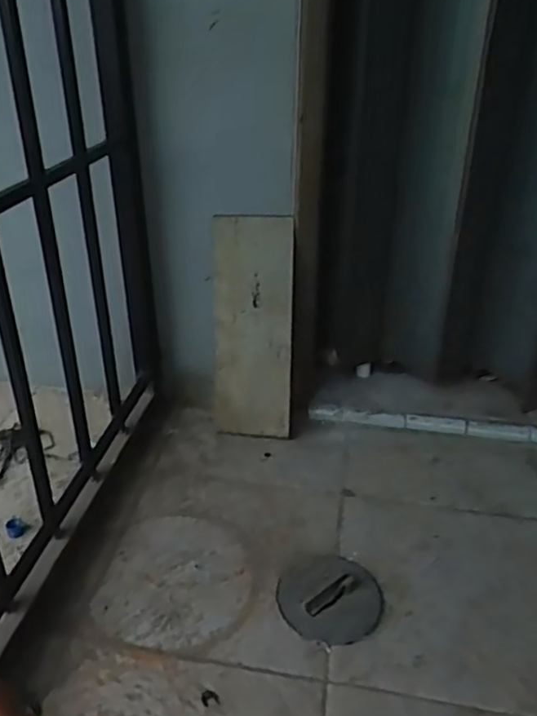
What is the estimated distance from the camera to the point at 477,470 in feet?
3.15

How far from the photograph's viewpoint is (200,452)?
1.02m

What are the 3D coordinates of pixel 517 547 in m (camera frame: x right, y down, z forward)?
(0.330, 0.251, 0.859)

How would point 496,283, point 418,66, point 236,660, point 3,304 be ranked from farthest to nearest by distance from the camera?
point 496,283 → point 418,66 → point 236,660 → point 3,304

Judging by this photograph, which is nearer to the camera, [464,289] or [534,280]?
[534,280]

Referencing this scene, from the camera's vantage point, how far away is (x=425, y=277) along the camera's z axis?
98.5cm

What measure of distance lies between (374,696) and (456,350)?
535 mm

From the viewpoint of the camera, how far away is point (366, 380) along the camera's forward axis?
3.735 ft

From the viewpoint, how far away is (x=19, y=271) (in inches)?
29.34

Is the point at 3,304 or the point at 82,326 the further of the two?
the point at 82,326

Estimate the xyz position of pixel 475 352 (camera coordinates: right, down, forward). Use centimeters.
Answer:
(36.1, -1.0, 112.0)

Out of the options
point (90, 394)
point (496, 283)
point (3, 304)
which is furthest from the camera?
point (90, 394)

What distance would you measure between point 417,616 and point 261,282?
0.50m

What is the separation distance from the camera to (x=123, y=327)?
1017 mm

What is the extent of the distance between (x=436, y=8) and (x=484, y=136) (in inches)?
8.49

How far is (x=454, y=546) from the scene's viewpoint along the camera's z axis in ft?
2.80

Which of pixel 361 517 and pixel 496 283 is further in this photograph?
pixel 496 283

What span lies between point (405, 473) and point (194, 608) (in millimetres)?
371

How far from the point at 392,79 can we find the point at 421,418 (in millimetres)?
527

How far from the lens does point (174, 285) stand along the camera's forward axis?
3.294 feet

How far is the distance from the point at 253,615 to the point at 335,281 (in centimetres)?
51.0

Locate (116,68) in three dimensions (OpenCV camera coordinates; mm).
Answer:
(-204, -389, 822)

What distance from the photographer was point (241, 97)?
0.85 meters
